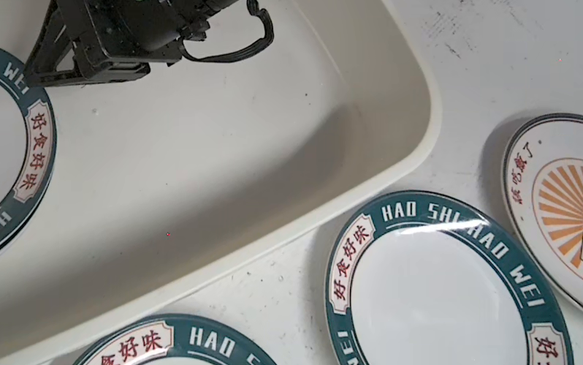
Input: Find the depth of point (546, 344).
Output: Roughly 16.9 in.
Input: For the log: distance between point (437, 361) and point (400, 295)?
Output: Roughly 1.8 in.
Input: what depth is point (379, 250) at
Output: Roughly 16.6 in.
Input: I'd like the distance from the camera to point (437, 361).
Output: Roughly 15.9 in.
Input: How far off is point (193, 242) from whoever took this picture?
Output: Roughly 14.8 in.
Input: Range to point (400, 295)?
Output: Roughly 16.3 in.
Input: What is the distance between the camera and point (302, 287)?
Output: Roughly 15.5 in.
